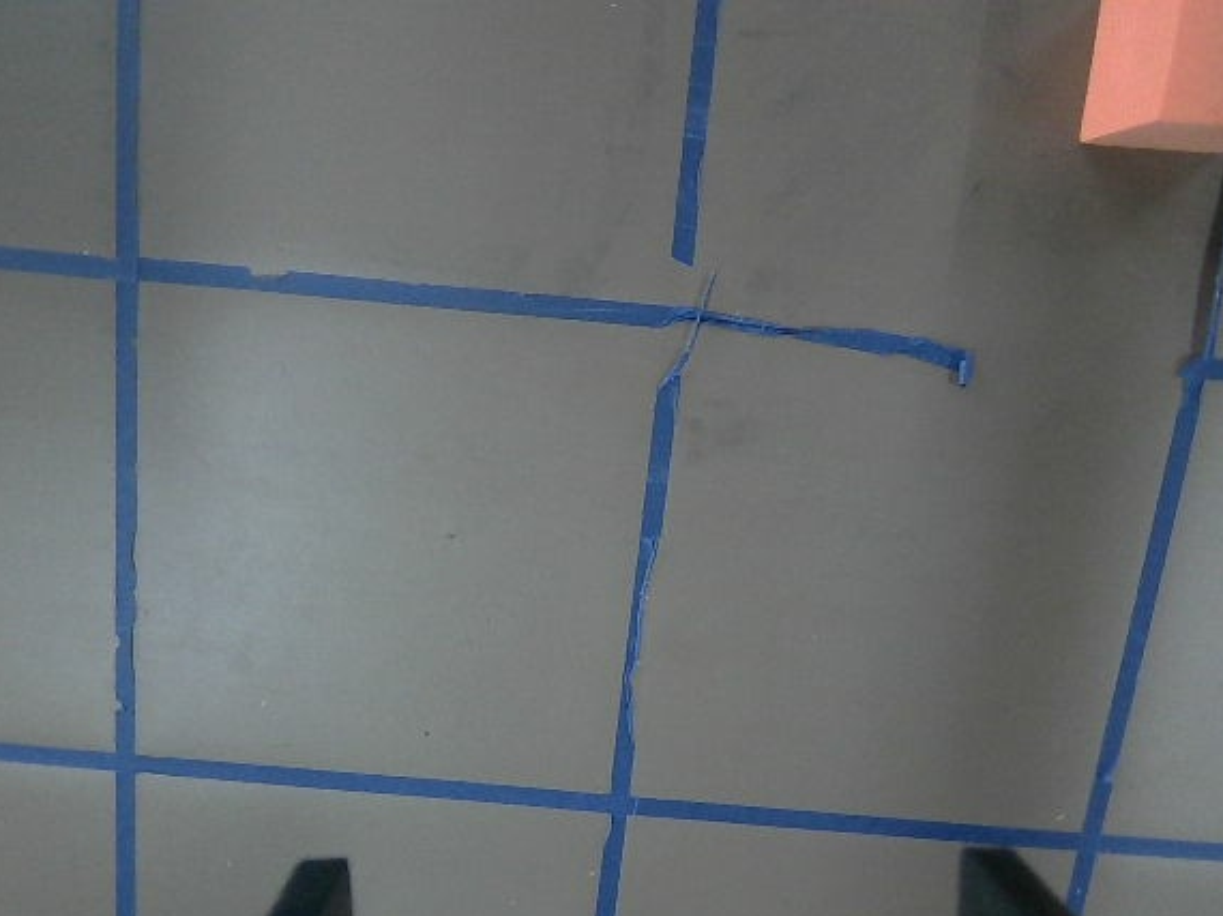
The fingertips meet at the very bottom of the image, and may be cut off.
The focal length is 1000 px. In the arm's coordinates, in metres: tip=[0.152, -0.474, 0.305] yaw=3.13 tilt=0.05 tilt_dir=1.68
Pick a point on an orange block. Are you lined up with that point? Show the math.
Orange block: pixel (1172, 76)
Where the gripper would land: (601, 541)
Error right in the image ≈ 0.218 m
Error up in the image ≈ 0.185 m
Image right, in the arm's axes = (cos(yaw), sin(yaw)) = (cos(3.13), sin(3.13)) = (-1.000, 0.012)
Image up, in the arm's axes = (-sin(yaw), cos(yaw)) = (-0.012, -1.000)
Move = error right × image right + error up × image up = 0.218 × (-1.000, 0.012) + 0.185 × (-0.012, -1.000) = (-0.220, -0.182) m
Goal = tip + move = (0.152, -0.474) + (-0.220, -0.182) = (-0.068, -0.656) m
Distance to move = √((-0.220)² + (-0.182)²) = 0.286 m
Lined up (within 0.02 m)? 0.286 ≥ 0.02, so no
